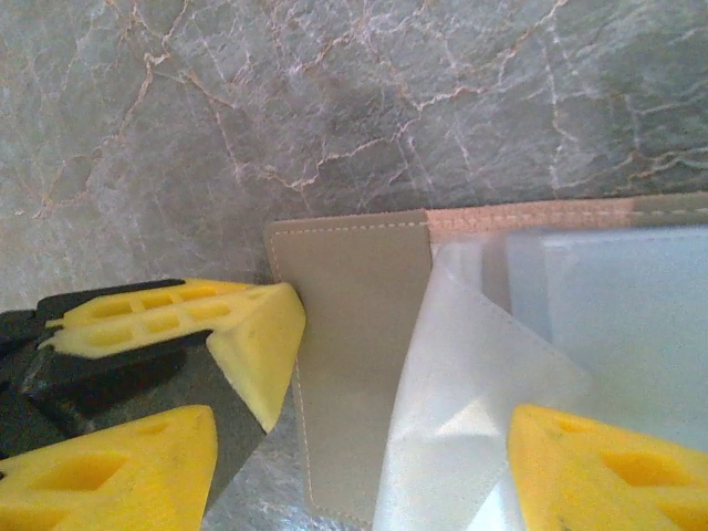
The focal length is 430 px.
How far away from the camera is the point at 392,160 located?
111mm

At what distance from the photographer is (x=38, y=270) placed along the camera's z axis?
26.2cm

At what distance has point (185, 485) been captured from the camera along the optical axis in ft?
0.261

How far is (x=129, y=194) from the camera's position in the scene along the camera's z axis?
7.17 inches

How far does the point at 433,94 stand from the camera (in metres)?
0.100

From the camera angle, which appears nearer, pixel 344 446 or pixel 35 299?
pixel 344 446

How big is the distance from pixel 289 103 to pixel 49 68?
0.139m

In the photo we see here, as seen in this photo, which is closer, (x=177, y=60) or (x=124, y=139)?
(x=177, y=60)

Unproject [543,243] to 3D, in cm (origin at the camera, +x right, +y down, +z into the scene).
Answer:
(4.0, -0.4, 9.4)

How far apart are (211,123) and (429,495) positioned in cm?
13.0

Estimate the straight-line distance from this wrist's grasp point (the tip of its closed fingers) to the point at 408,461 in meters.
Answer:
0.027

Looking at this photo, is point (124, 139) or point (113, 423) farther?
point (124, 139)

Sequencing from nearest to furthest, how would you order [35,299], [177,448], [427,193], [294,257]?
1. [177,448]
2. [427,193]
3. [294,257]
4. [35,299]

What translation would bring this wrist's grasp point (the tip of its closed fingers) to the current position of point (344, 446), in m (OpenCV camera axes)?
(-0.005, 0.030, 0.058)

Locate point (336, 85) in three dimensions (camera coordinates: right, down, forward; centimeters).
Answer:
(-0.6, -4.6, 11.3)

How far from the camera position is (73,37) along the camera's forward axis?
172 mm

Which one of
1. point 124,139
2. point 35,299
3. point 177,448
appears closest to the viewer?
point 177,448

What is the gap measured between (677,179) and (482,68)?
0.144 ft

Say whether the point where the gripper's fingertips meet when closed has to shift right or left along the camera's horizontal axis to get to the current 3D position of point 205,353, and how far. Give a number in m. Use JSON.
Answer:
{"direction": "left", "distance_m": 0.036}

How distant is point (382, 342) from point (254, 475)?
0.111 metres

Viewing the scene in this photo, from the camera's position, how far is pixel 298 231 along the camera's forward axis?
0.135m

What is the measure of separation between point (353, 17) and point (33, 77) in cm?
17.7

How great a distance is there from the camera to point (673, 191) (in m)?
0.081

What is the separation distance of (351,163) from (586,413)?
84 millimetres

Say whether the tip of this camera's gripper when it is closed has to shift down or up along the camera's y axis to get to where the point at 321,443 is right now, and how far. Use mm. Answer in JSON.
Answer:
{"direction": "down", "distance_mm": 31}

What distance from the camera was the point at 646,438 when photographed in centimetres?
7.3

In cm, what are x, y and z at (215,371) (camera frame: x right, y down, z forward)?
(-3.5, 2.6, 10.4)
